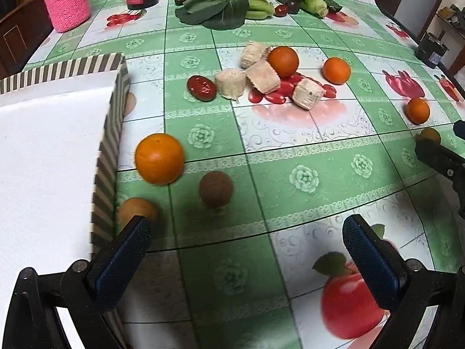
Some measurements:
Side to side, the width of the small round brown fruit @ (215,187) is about 23mm.
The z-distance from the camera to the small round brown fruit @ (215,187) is 147mm.
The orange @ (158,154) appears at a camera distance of 128mm.
